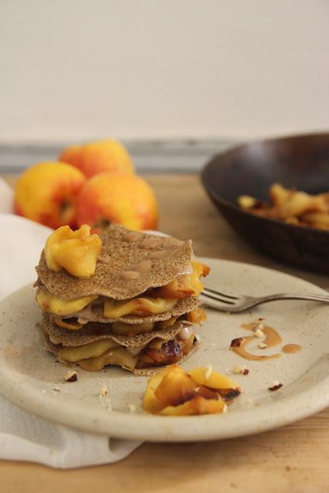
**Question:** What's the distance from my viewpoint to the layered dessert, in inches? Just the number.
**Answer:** 21.8

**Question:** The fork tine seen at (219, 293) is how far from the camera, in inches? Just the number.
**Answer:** 25.6

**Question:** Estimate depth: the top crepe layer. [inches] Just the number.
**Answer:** 23.3

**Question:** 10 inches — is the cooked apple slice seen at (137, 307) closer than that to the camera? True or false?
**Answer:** False

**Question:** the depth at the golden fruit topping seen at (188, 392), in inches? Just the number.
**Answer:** 20.4

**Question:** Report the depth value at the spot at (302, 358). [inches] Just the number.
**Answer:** 22.9

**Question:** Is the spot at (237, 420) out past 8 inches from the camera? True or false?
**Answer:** True

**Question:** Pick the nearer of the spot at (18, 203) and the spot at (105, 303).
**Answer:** spot at (105, 303)

